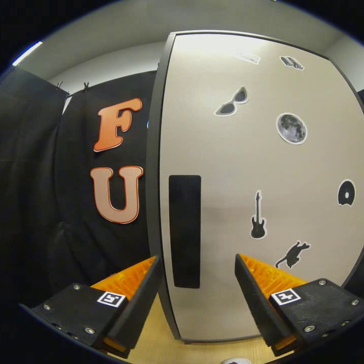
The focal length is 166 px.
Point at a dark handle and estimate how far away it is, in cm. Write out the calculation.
Position in the image: (185, 231)
Edges: (169, 231), (201, 231)
Size in pixels = 201 - 169 = 32 px
Actual size ~ 3.9 cm
Depth = focal length * actual size / size in pixels = 166 * 3.9 / 32 = 20.2 cm
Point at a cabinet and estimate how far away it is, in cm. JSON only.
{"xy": [271, 202], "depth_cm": 19.3}
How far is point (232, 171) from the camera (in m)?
0.196
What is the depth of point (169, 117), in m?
0.199
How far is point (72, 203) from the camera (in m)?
0.610
